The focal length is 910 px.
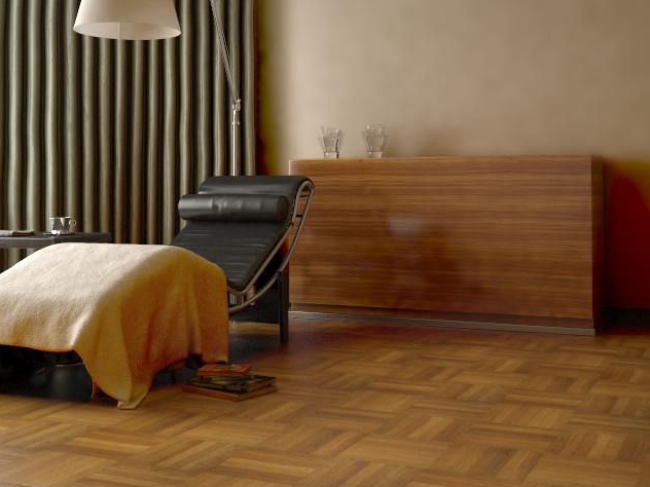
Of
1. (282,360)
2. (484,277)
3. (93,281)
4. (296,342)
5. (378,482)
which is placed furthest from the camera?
(484,277)

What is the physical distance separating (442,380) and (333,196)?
1759 mm

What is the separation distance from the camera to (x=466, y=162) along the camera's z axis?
15.4 ft

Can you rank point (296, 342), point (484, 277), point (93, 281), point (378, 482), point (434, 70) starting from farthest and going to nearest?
1. point (434, 70)
2. point (484, 277)
3. point (296, 342)
4. point (93, 281)
5. point (378, 482)

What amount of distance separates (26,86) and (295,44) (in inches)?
63.4

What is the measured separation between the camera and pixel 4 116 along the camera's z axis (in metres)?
5.04

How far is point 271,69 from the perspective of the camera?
18.5 ft

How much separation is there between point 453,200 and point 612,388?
5.37 ft

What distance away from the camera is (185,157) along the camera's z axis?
537 centimetres

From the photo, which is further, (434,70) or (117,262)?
(434,70)

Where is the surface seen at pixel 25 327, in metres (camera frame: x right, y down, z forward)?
(-1.04, 0.29, 3.23)

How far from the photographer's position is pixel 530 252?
15.1 feet

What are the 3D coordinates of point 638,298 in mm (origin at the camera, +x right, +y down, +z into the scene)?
(1659, 290, 4816)

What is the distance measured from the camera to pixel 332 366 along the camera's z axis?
3.80m

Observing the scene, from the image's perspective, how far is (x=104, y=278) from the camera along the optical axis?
10.8ft

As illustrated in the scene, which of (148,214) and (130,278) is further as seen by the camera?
(148,214)

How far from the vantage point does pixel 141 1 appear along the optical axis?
3.68m

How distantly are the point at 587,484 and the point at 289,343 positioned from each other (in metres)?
2.21

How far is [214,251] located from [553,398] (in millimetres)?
1806

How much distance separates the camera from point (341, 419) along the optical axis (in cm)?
295

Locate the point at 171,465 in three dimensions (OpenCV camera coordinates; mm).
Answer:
(-407, 586, 2481)

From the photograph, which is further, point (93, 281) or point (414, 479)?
point (93, 281)

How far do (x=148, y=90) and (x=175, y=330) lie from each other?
225 centimetres
